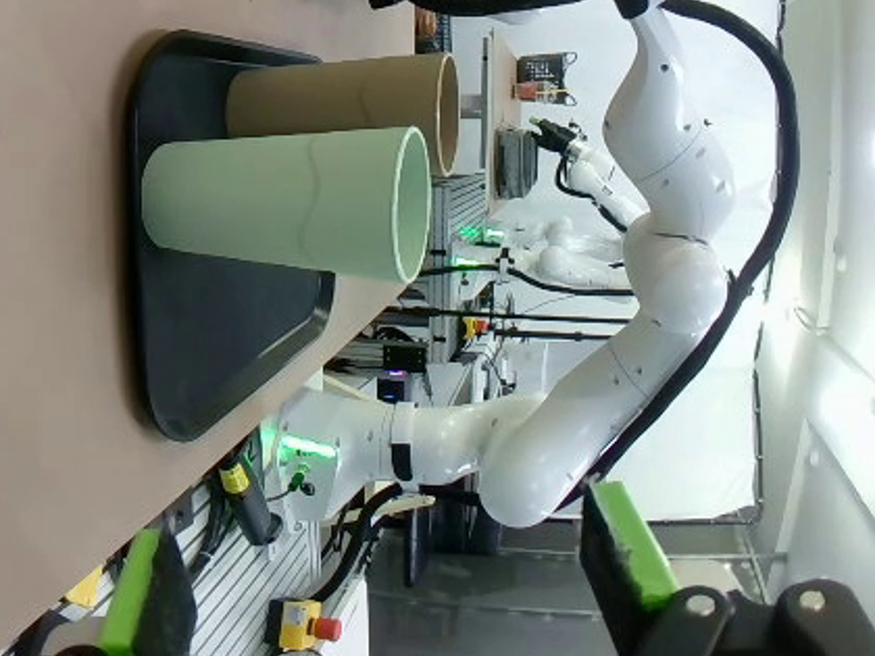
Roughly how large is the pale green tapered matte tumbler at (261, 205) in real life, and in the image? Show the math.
True size ~ 16.3 cm
Endpoints: (142, 205), (428, 205)
Size in pixels = 428 - 142 = 286 px
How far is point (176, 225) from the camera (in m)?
0.41
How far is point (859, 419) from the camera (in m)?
3.05
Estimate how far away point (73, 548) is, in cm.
36.4
